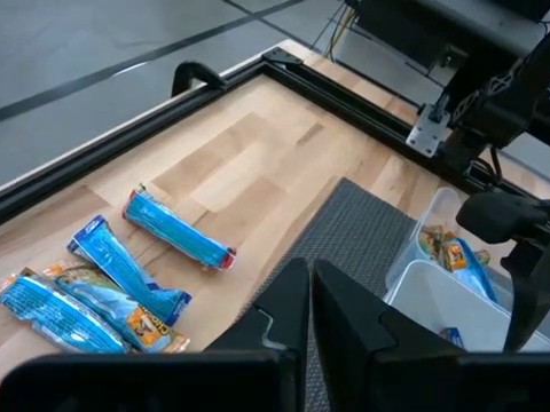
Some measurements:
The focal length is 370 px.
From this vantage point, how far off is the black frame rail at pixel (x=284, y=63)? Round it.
That's 0.68 meters.

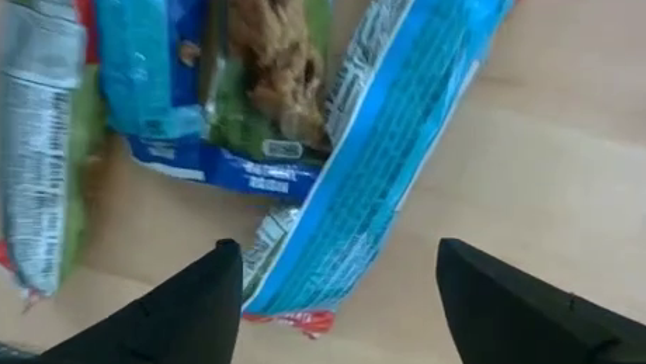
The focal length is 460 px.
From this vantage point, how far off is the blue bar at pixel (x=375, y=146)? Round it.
That's 0.12 meters.

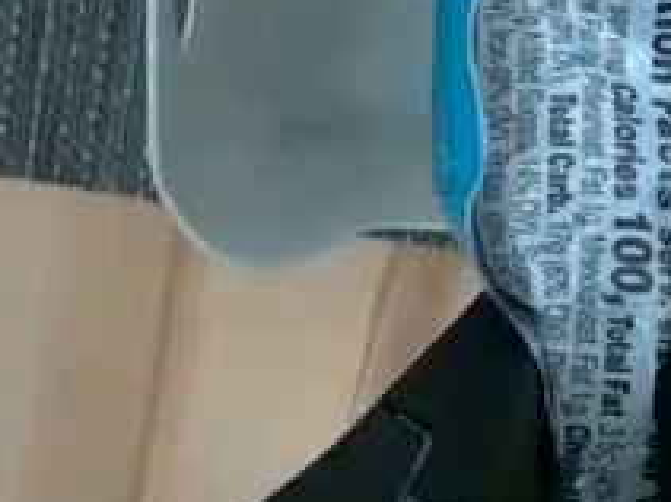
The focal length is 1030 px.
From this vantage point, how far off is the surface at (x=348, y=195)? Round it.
That's 0.22 meters.

